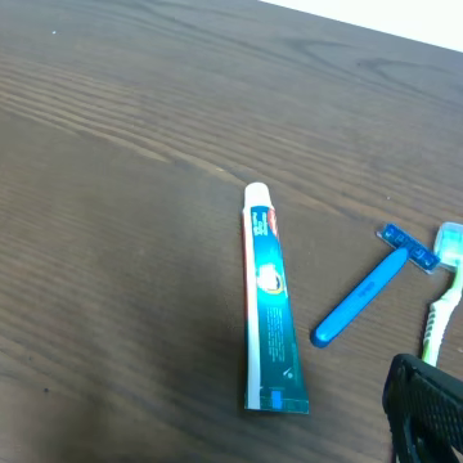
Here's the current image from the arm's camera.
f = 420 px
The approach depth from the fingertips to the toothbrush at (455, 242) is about 0.179 meters.
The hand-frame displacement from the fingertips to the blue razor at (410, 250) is 0.157 meters right, 0.061 meters down and 0.175 meters forward.
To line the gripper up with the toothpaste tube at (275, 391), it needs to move 0.050 meters right.
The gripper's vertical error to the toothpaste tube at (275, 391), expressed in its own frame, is 0.091 meters down.
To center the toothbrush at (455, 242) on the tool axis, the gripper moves 0.189 meters right and 0.057 meters down.
